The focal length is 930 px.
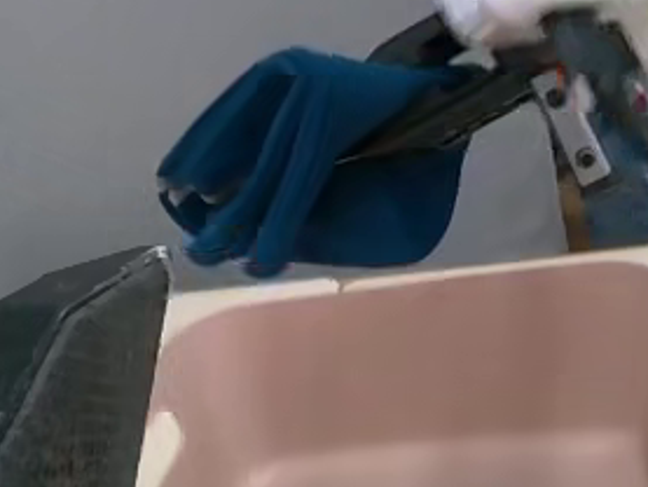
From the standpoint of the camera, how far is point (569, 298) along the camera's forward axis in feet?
1.392

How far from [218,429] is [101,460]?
1.302ft

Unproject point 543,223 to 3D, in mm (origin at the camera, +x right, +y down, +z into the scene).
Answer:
(177, -16, 734)

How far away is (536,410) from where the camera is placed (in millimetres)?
452

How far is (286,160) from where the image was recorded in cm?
26.9

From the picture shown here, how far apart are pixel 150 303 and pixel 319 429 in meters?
0.400

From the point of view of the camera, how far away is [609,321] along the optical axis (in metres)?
0.422

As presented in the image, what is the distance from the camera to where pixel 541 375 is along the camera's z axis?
44.4 cm

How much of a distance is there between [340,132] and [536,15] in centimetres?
6.7

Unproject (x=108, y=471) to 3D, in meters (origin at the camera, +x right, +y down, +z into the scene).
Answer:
(-0.019, 0.020, 0.084)

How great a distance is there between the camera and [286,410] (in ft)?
1.594

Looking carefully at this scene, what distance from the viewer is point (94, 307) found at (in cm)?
8.1

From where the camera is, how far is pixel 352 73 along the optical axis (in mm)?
259

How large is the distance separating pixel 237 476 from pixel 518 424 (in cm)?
14.2

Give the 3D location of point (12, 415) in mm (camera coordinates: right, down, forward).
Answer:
(-22, 12, 68)

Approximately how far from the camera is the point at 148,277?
9.7 cm
